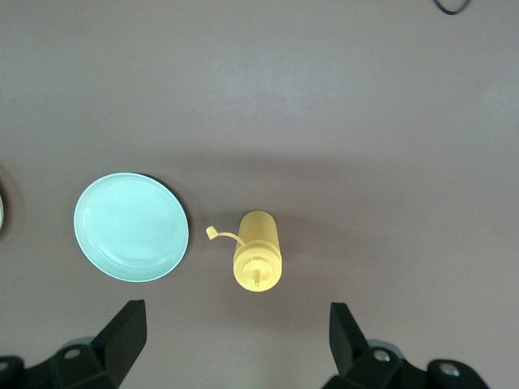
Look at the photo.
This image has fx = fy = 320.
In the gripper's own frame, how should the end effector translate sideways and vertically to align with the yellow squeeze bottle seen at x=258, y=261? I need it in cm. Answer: Shift 0.9 cm to the right and 4.6 cm down.
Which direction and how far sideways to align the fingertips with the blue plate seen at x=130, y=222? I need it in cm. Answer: Estimate: 21.5 cm to the left.
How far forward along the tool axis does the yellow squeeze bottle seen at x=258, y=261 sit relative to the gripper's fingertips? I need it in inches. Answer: 8.5 in.
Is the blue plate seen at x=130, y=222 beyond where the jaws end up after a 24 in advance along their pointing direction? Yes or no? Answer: no
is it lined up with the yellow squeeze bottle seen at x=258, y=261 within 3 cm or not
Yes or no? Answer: no
